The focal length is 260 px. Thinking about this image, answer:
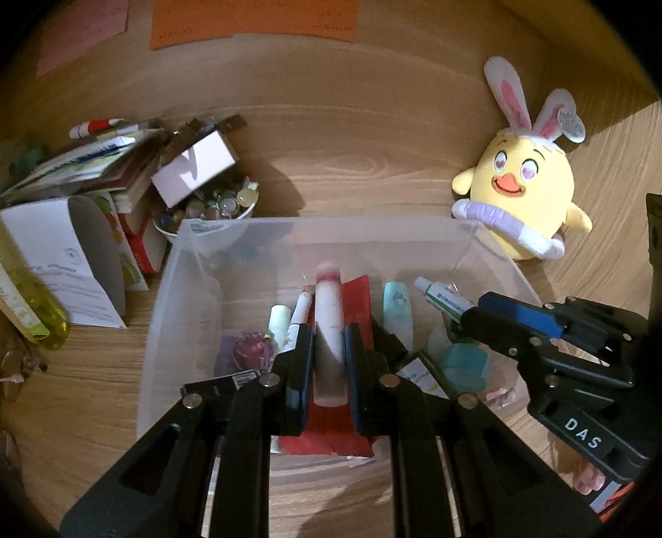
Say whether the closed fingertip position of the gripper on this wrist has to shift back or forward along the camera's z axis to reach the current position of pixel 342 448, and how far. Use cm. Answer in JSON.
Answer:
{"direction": "back", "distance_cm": 2.6}

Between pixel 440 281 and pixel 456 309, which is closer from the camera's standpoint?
pixel 456 309

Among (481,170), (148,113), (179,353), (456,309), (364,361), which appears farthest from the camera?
(481,170)

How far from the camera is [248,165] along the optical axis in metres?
0.259

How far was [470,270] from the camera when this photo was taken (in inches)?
8.93

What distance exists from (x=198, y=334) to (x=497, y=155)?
0.369 metres

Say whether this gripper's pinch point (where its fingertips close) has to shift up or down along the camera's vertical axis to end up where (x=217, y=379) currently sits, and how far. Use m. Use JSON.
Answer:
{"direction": "down", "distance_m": 0.027}

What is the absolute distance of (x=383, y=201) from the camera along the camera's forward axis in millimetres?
343

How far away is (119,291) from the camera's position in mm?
164

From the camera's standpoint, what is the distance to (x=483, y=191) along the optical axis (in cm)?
27.3

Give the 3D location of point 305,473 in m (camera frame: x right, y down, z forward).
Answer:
(-0.016, 0.129, 0.121)

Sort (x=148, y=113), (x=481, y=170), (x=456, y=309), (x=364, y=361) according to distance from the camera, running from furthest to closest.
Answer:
(x=481, y=170) → (x=148, y=113) → (x=456, y=309) → (x=364, y=361)

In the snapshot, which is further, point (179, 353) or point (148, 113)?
point (148, 113)

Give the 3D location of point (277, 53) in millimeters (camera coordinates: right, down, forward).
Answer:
(-52, -209, 178)

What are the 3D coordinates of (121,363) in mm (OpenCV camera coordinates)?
(-172, 79, 145)

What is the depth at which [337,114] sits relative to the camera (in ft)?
0.794

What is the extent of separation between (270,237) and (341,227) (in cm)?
5.2

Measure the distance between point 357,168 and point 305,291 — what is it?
0.173 metres

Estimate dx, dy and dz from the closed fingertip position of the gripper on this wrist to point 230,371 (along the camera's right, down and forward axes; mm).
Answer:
(-60, 28, 7)

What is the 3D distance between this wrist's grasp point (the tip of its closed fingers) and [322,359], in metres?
0.022

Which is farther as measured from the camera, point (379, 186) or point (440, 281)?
point (379, 186)

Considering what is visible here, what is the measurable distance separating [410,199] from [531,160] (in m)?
0.188

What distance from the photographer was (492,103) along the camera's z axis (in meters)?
0.250

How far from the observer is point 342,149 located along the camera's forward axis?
0.903ft

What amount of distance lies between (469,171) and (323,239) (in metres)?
0.281

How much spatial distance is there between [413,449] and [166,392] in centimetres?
10.5

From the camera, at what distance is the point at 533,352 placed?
0.271 ft
